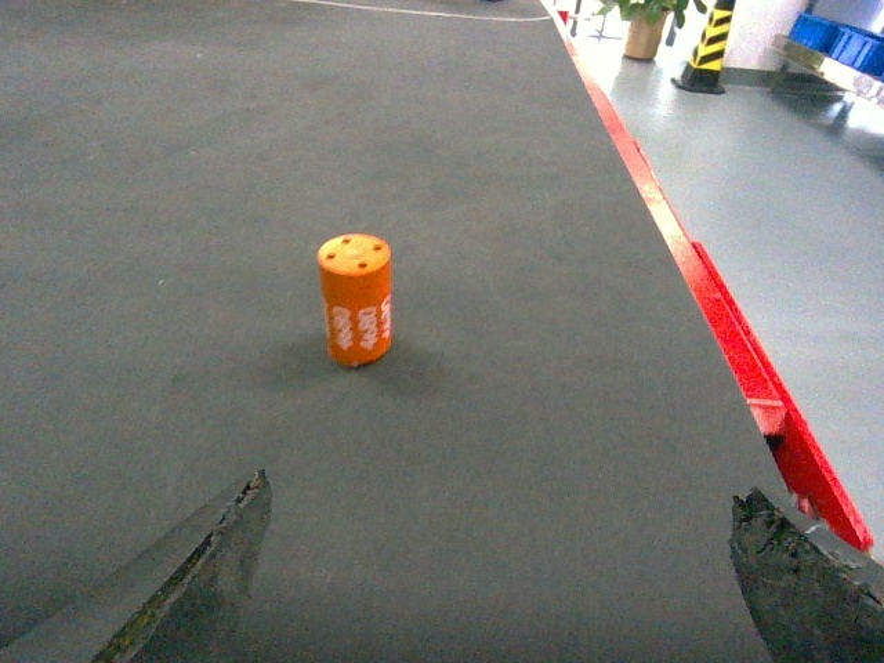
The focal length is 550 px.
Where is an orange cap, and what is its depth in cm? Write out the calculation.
Position in the image: (354, 261)
Endpoints: (353, 234), (356, 365)
Span in pixels = sqrt((356 - 353)^2 + (365 - 234)^2) = 131 px
Actual span ≈ 8.6 cm
Distance from the camera = focal length * actual span / span in pixels = 550 * 8.6 / 131 = 36.1 cm
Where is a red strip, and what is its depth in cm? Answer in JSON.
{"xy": [805, 468], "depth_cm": 35.8}
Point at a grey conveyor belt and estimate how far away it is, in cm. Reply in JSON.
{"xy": [507, 491], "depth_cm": 31.4}
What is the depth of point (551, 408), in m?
0.363
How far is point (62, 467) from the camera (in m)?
0.306
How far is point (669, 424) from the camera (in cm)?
36.0
